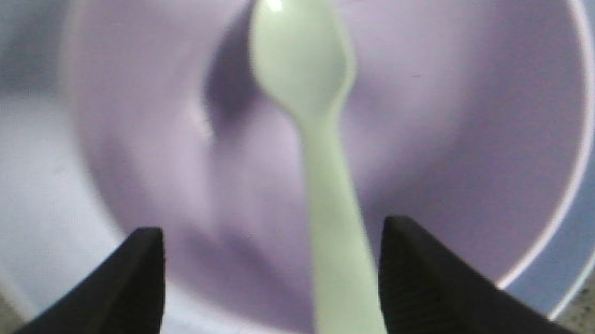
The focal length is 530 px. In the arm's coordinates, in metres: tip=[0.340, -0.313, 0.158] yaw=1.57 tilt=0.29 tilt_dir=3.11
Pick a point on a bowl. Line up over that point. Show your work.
Bowl: pixel (104, 111)
Spot straight below the gripper: (266, 196)
Offset right in the image ≈ -0.045 m
Offset up in the image ≈ 0.030 m
Image right, in the arm's axes = (cos(yaw), sin(yaw)) = (cos(1.57), sin(1.57)) = (0.001, 1.000)
Image up, in the arm's axes = (-sin(yaw), cos(yaw)) = (-1.000, 0.001)
Move = offset right × image right + offset up × image up = -0.045 × (0.001, 1.000) + 0.030 × (-1.000, 0.001) = (-0.030, -0.045) m
New position = tip + move = (0.340, -0.313) + (-0.030, -0.045) = (0.310, -0.358) m
Length of the move = √((-0.030)² + (-0.045)²) = 0.054 m
Already lined up (within 0.02 m)? 0.054 ≥ 0.02, so no
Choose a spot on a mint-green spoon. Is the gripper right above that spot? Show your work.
Mint-green spoon: pixel (300, 44)
Spot straight below the gripper: (266, 196)
Offset right in the image ≈ 0.010 m
Offset up in the image ≈ 0.050 m
Image right, in the arm's axes = (cos(yaw), sin(yaw)) = (cos(1.57), sin(1.57)) = (0.001, 1.000)
Image up, in the arm's axes = (-sin(yaw), cos(yaw)) = (-1.000, 0.001)
Move = offset right × image right + offset up × image up = 0.010 × (0.001, 1.000) + 0.050 × (-1.000, 0.001) = (-0.050, 0.010) m
New position = tip + move = (0.340, -0.313) + (-0.050, 0.010) = (0.290, -0.303) m
Length of the move = √((-0.050)² + 0.010²) = 0.051 m
Lined up (within 0.02 m)? 0.051 ≥ 0.02, so no
